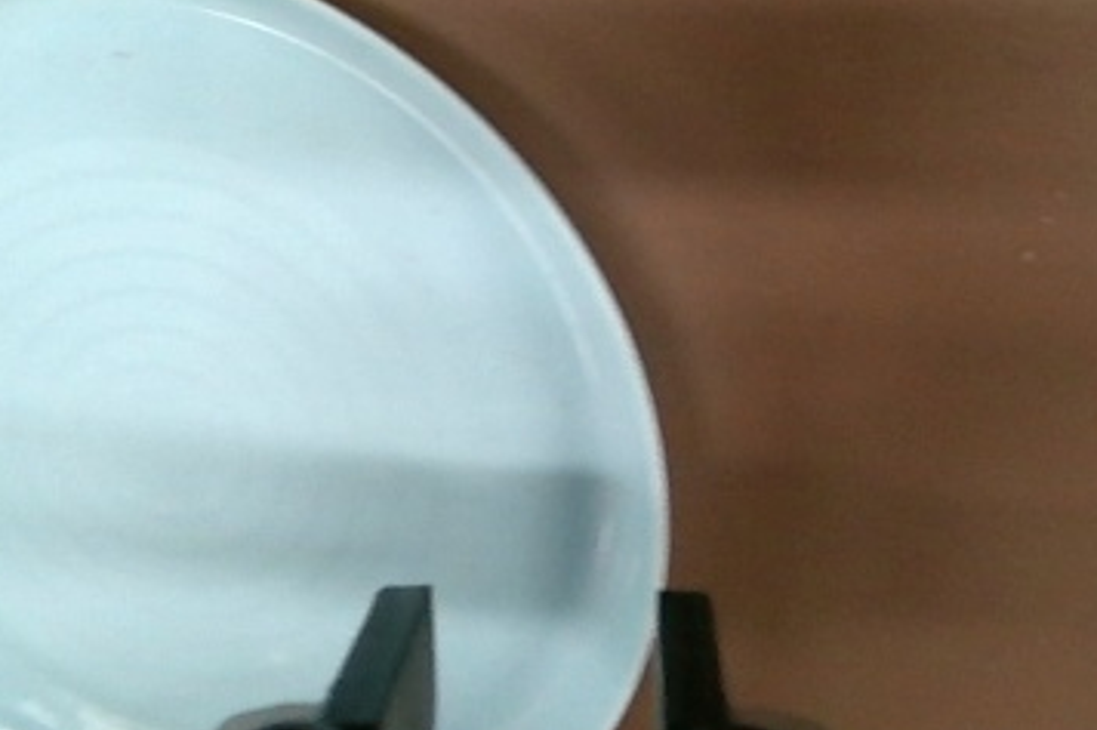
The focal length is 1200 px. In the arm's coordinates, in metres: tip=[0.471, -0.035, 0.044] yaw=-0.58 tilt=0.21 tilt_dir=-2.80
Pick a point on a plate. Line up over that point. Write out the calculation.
Plate: pixel (103, 318)
Spot straight below the gripper: (591, 517)
Error right in the image ~ -0.087 m
Error up in the image ~ 0.032 m
Image right, in the arm's axes = (cos(yaw), sin(yaw)) = (cos(-0.58), sin(-0.58)) = (0.836, -0.548)
Image up, in the arm's axes = (-sin(yaw), cos(yaw)) = (0.548, 0.836)
Move = error right * image right + error up * image up = -0.087 * (0.836, -0.548) + 0.032 * (0.548, 0.836) = (-0.055, 0.074) m
New position = tip + move = (0.471, -0.035) + (-0.055, 0.074) = (0.416, 0.039) m
Distance to move = sqrt((-0.055)**2 + 0.074**2) = 0.092 m
Lined up before moving (within 0.02 m)? 0.092 >= 0.02, so no
